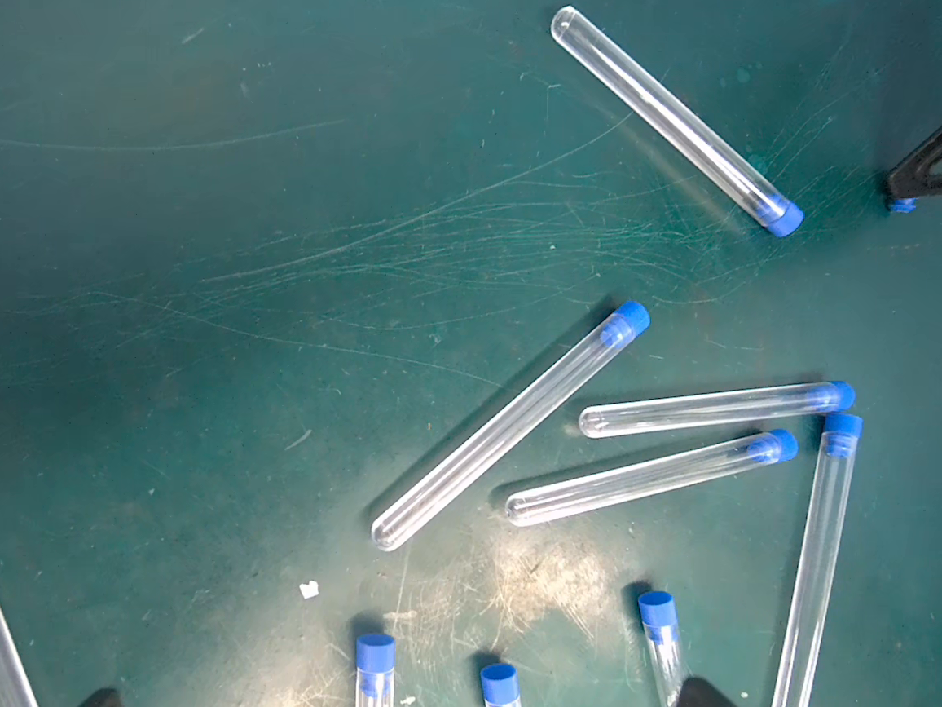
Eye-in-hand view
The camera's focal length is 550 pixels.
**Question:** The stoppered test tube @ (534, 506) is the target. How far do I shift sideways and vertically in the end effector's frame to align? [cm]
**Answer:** The gripper should go 6.1 centimeters right and 7.7 centimeters down.

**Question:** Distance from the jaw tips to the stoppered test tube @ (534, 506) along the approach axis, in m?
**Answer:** Around 0.132 meters to go.

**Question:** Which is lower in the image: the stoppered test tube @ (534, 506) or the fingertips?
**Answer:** In the image, the fingertips appear lower than the stoppered test tube @ (534, 506).

